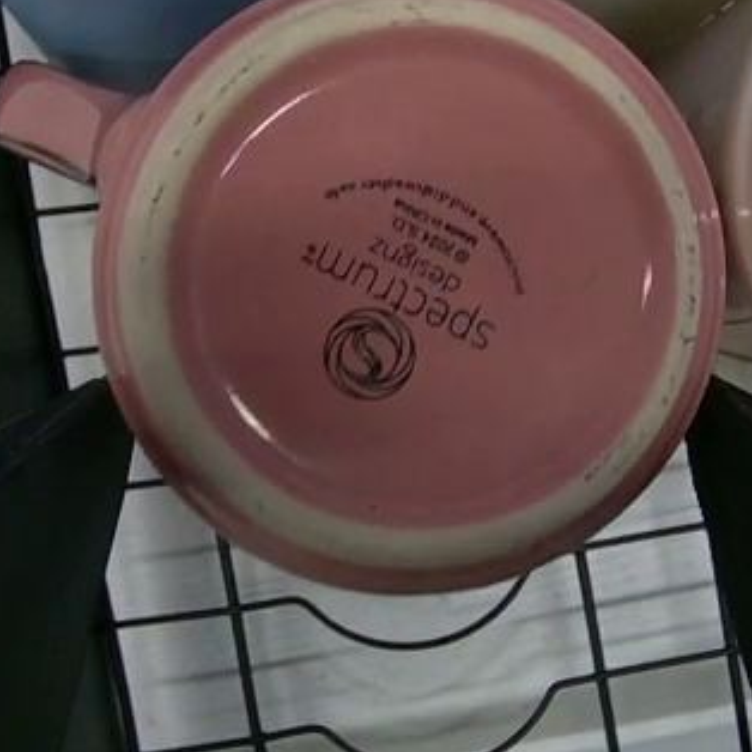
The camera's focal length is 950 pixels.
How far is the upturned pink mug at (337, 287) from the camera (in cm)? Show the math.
True span ≈ 8.2 cm
Endpoints: (116, 392), (683, 124)
Apparent span = √((683 − 116)² + (392 − 124)²) = 627 px
Distance from the camera = focal length × true span / apparent span = 950 × 8.2 / 627 = 12.4 cm
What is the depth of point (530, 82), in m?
0.122
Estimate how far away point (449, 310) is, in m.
0.124
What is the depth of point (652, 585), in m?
0.268
